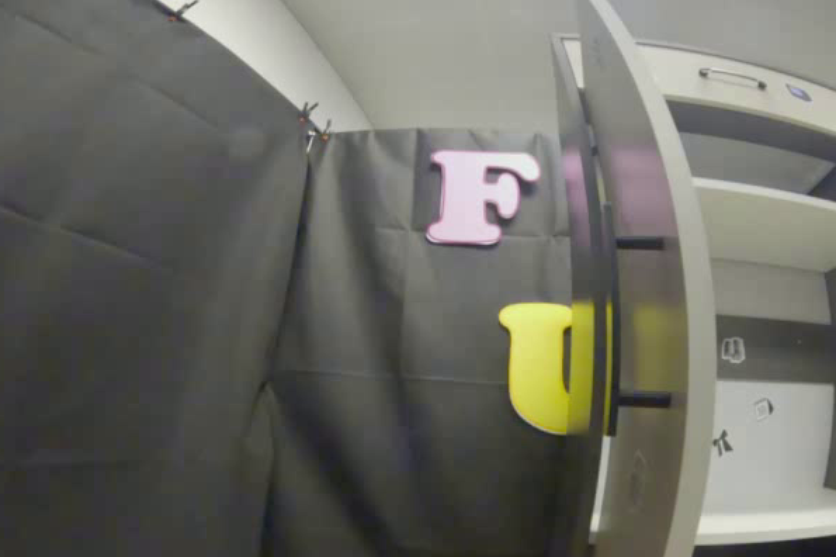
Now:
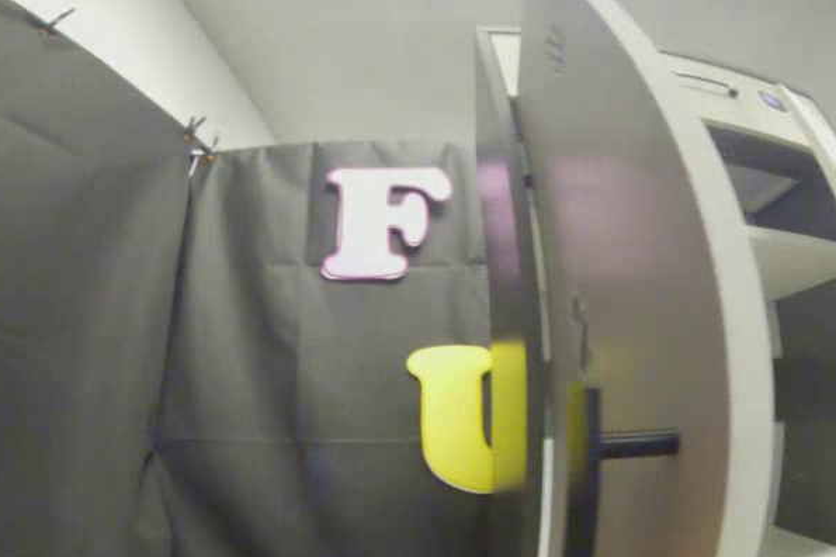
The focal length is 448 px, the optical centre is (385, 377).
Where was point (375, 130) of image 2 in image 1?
[471, 119]
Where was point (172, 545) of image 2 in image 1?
[270, 467]
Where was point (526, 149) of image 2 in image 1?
[594, 138]
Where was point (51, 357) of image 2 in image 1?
[189, 286]
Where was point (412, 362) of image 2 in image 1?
[504, 315]
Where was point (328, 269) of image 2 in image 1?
[431, 233]
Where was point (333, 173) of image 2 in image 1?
[436, 154]
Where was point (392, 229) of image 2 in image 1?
[488, 203]
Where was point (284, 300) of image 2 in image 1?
[392, 257]
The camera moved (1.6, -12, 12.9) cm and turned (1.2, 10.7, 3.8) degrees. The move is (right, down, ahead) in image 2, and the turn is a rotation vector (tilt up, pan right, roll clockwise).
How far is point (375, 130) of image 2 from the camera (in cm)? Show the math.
In image 1: (471, 119)
Lens distortion: too large to triangulate
Depth by eye ≈ 274.9 cm
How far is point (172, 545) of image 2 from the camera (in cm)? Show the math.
In image 1: (270, 467)
Lens distortion: too large to triangulate
Depth by eye ≈ 83.3 cm
